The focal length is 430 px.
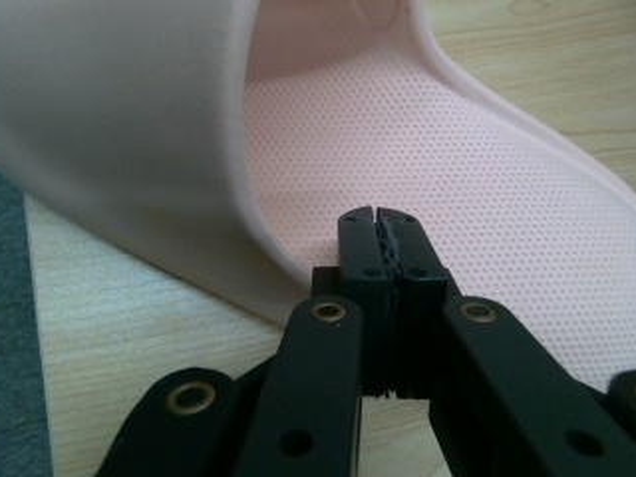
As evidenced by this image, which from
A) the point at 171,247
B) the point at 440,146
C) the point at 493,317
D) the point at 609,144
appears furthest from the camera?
the point at 609,144

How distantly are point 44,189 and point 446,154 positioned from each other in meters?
0.123

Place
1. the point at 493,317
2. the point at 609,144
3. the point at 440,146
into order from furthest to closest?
the point at 609,144, the point at 440,146, the point at 493,317

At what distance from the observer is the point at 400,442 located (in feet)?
0.422

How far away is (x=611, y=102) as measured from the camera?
0.591 feet

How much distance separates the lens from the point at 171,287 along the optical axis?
0.423ft

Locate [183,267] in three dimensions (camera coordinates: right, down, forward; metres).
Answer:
(-0.038, 0.008, 0.124)

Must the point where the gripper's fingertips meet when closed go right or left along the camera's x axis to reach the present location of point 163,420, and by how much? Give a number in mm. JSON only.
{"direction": "left", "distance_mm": 33}

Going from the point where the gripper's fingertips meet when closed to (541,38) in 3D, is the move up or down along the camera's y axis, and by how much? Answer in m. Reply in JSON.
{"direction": "up", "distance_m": 0.094}

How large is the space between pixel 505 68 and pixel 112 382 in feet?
0.594

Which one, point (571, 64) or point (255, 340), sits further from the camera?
point (571, 64)

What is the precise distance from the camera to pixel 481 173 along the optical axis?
146mm

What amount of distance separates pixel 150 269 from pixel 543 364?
0.108 m

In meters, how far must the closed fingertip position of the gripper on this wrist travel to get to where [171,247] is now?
0.053

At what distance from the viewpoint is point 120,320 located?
0.407ft

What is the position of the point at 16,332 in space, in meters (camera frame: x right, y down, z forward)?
(-0.511, 0.160, 0.744)

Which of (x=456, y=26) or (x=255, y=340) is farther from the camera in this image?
(x=456, y=26)

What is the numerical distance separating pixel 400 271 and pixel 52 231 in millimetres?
103

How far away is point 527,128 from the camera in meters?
0.164

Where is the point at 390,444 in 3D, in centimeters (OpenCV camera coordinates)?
(2.2, 6.2, 12.8)

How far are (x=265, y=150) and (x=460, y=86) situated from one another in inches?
3.16

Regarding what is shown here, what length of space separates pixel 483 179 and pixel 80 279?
130 millimetres

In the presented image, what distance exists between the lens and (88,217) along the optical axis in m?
0.122

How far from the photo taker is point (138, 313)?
125mm

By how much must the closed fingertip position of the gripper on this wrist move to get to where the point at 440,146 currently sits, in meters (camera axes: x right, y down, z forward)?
(0.029, -0.040, 0.036)

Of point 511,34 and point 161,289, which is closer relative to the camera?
point 161,289

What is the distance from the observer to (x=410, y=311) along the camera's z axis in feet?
0.266
